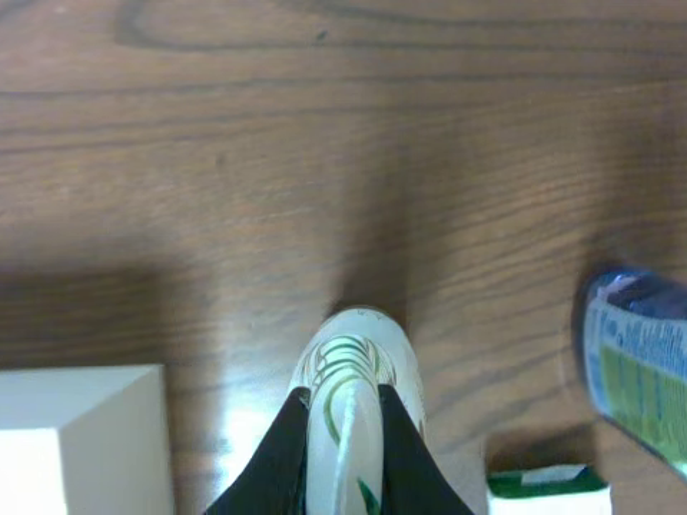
(1) Hey, which is nearer the camera, the point at (548, 122) or the blue label at (666, 374)?
Solution: The blue label at (666, 374)
(2) How far away does the point at (349, 60) sit from the point where this was shot?
Solution: 24.7 cm
(3) How much is the distance from the blue label at (666, 374) to the point at (583, 69)?
Solution: 15.8 cm
(4) how far apart the point at (143, 193) and the point at (349, 60)
Solution: 13.5 cm
(5) i need the depth for the point at (16, 441)
Solution: 17.2 cm
(6) Can you measure the point at (172, 419) to the point at (161, 255)?
Solution: 9.4 cm
(7) The point at (161, 255) is how far from the camera?
Solution: 25.8 cm
(8) How far away does the point at (172, 419) sit from the point where this was shot?
Solution: 26.2 cm
